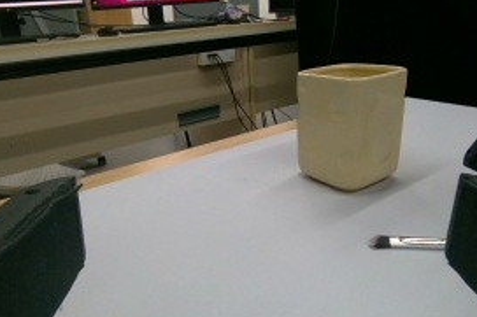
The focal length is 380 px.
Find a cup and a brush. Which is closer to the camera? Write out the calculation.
Cup: at (349, 93), depth ~ 32.7 cm
Brush: at (381, 240), depth ~ 28.6 cm
Comparison: 28.6 < 32.7
Closer to the camera: brush
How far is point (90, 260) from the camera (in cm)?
29.6
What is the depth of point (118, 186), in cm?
42.7
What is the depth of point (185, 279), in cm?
26.6
